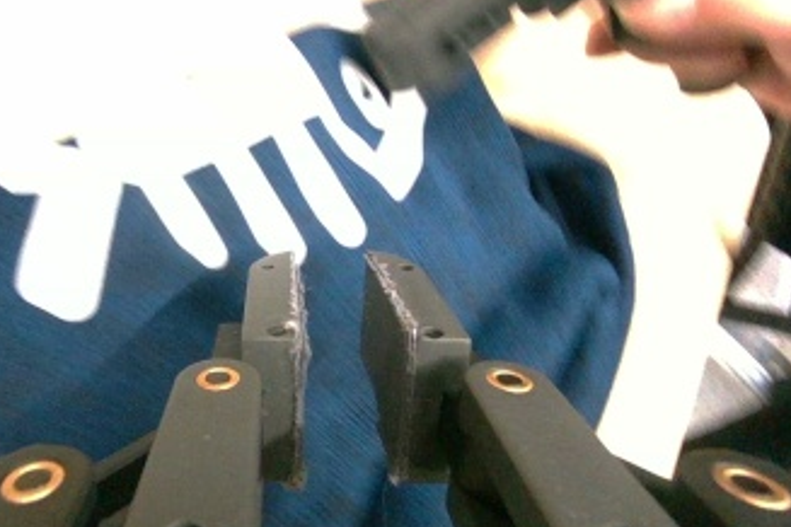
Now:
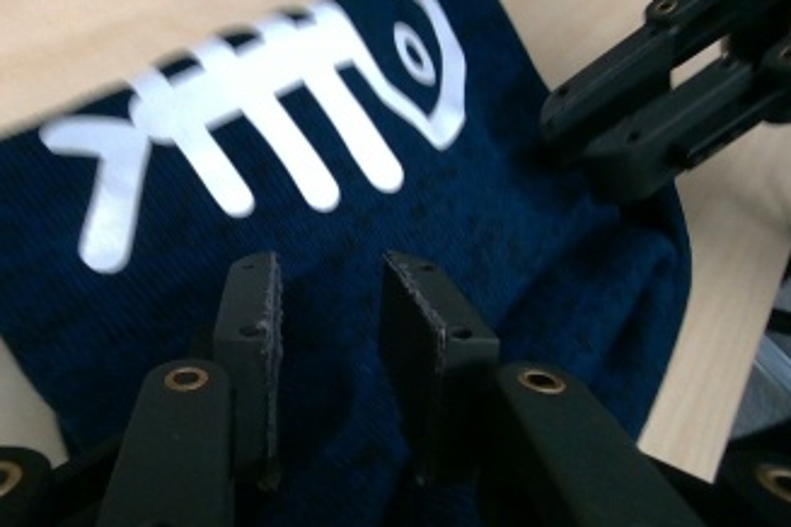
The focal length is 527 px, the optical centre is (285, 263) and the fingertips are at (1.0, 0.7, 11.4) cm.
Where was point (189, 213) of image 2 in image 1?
[158, 262]
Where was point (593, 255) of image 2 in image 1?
[539, 287]
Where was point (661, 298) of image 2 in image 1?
[604, 322]
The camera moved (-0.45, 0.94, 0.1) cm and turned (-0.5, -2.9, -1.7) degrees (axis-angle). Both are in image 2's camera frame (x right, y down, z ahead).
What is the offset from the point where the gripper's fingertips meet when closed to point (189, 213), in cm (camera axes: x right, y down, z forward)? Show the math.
Same point in image 1: (158, 262)
Lens distortion: small
Without the rotation = (158, 262) rotated by (0.5, 2.9, 1.7) degrees = (186, 254)
Disparity in y = 254 − 213 = 41 px
Pixels from centre = 254 − 263 = -9 px
Depth = (focal length × move down − pixels from centre × move ahead) ÷ disparity = (527 × 0.94 − (-9) × 0.1) ÷ 41 = (495.38 − (-0.9)) ÷ 41 = 496.28 ÷ 41 = 12.1 cm
Right of the camera = (x − centre x) × depth ÷ focal length = (189 − 285) × 12.1 ÷ 527 = -2.2 cm
Down from the camera = (y − centre y) × depth ÷ focal length = (213 − 263) × 12.1 ÷ 527 = -1.1 cm
Offset = (right, down, depth) − fingertips = (-2.2, -1.1, 12.1) − (1.0, 0.7, 11.4) = (-3.2, -1.8, 0.7) cm
Between the fingers? maybe
